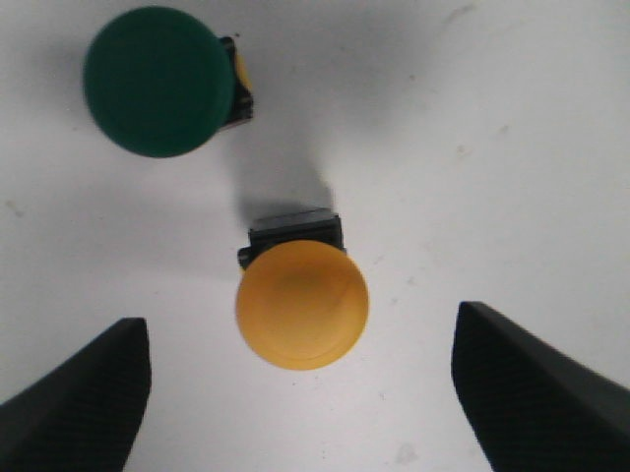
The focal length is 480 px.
<question>farther from camera: the round yellow-capped push button at <302, 302> or the surface at <441, 138>?
Options: the round yellow-capped push button at <302, 302> | the surface at <441, 138></question>
<answer>the surface at <441, 138></answer>
<question>Say the depth of the surface at <613, 369>.
Options: 234 millimetres | 335 millimetres</question>
<answer>234 millimetres</answer>
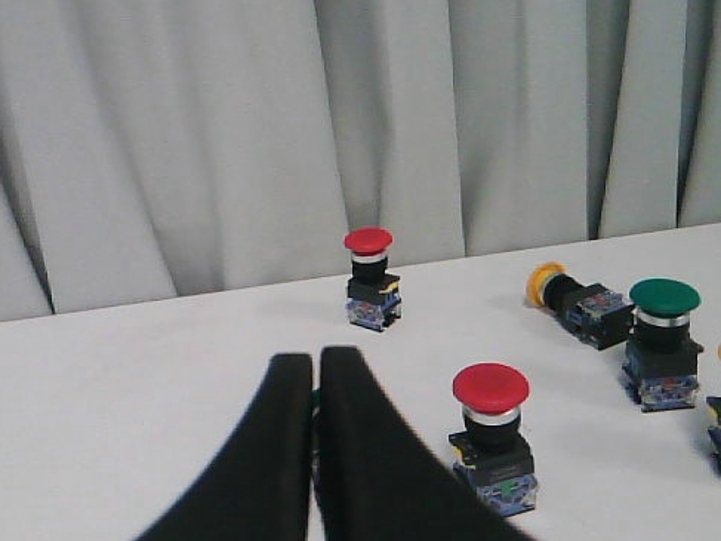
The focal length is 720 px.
<question>Say the depth of the yellow button at <572, 300>.
Options: 850 millimetres | 353 millimetres | 548 millimetres | 1319 millimetres</question>
<answer>548 millimetres</answer>
